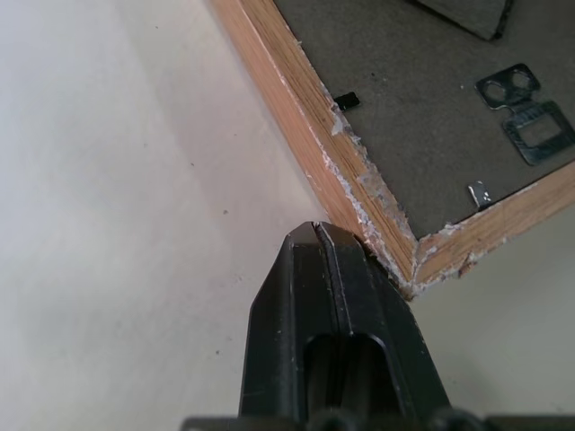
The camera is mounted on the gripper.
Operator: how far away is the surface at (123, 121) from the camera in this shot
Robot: 11 centimetres
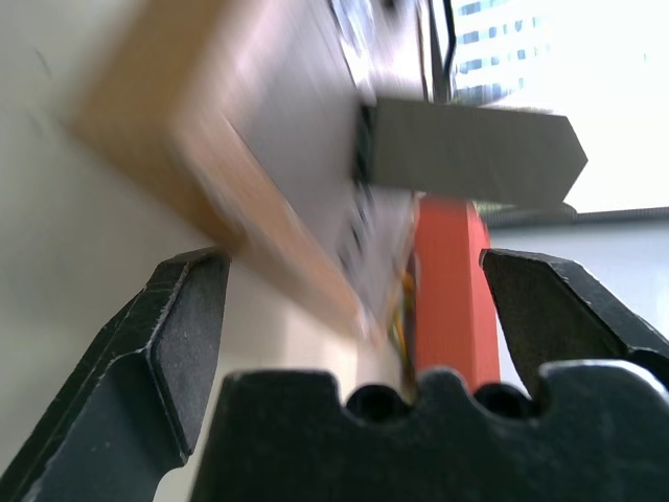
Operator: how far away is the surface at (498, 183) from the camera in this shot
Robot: 12 centimetres
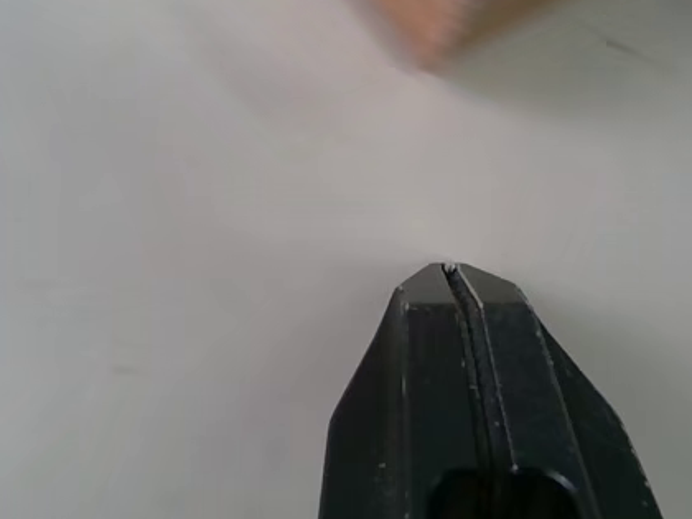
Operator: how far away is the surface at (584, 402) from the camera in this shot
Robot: 7 centimetres
